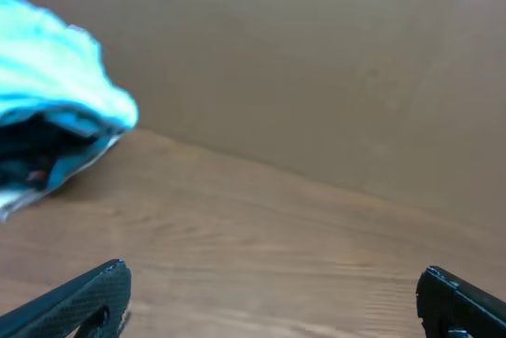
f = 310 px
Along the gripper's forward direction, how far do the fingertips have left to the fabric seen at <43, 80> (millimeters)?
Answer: Roughly 226 mm ahead of the tips.
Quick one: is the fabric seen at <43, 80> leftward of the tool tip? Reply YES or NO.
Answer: YES
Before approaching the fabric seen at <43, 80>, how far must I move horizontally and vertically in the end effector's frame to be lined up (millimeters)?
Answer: It's 223 mm left and 22 mm up.
